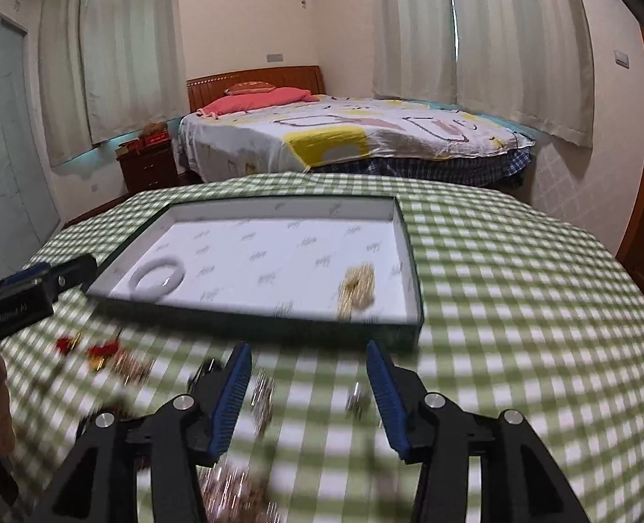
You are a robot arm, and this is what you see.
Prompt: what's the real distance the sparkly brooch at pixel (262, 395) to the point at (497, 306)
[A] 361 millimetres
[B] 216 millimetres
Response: [B] 216 millimetres

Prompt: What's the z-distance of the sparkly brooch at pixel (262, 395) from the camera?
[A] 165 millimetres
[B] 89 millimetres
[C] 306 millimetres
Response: [A] 165 millimetres

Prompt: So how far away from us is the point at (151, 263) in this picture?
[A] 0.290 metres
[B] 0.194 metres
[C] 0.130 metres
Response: [A] 0.290 metres

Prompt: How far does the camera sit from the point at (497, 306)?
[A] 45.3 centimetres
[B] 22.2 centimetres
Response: [B] 22.2 centimetres

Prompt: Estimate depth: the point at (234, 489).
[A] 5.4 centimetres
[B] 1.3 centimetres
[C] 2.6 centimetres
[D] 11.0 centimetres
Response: [D] 11.0 centimetres

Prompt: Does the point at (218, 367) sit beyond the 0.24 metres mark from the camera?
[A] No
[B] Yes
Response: [A] No

